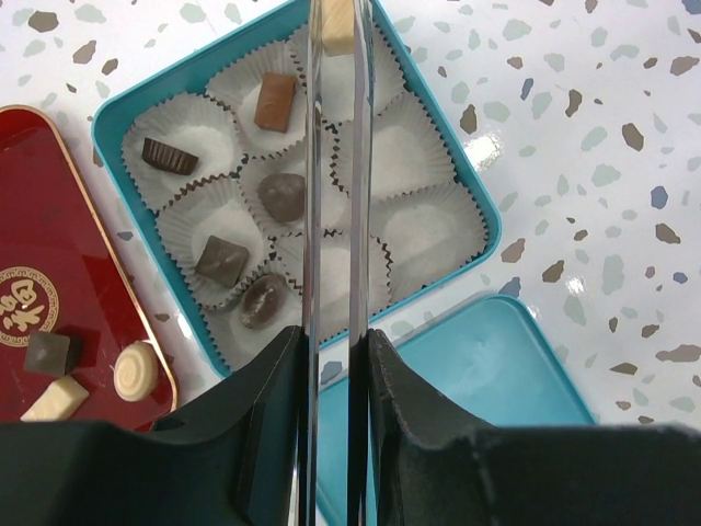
In the unaltered camera image, is the dark chocolate at (222, 260) to the right or left of the gripper?
[A] left
[B] right
[A] left
If the gripper needs to retreat from the brown chocolate at (276, 95), does it go right or left from the camera's viewpoint?
[A] right
[B] left
[A] right
If you read the photo like a line of Hebrew text, does the red tray at (64, 284) come after or before the middle?
[A] before
[B] after
[B] after
